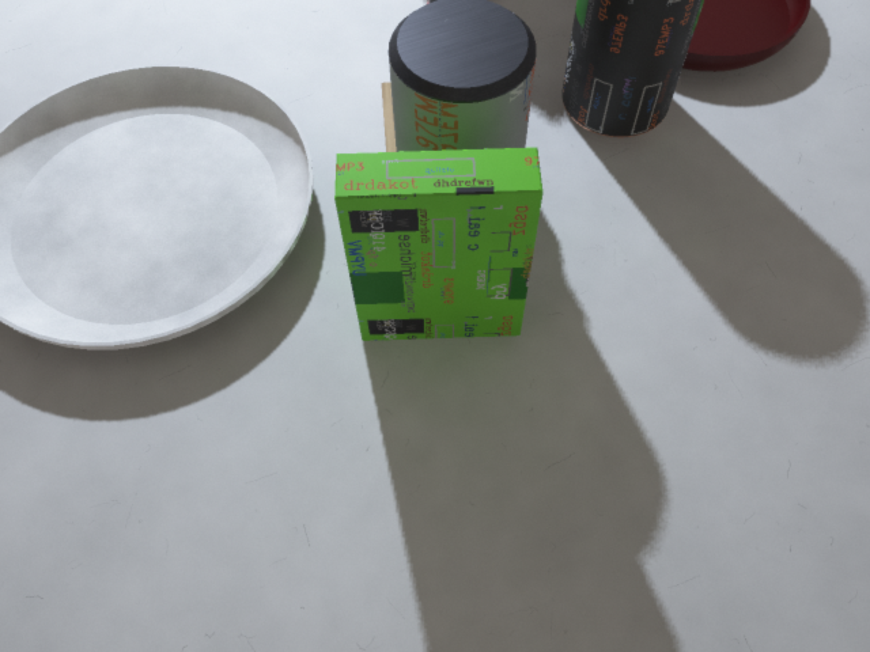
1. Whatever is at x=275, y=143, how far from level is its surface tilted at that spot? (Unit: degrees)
26
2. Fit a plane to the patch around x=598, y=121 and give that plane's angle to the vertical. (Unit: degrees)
0
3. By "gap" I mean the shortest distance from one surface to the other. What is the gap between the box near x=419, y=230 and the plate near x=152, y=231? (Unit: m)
0.042
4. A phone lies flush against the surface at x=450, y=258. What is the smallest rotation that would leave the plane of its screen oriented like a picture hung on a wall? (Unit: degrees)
0
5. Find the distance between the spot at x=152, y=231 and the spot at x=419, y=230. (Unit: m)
0.191
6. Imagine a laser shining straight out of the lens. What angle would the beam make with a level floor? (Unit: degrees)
60
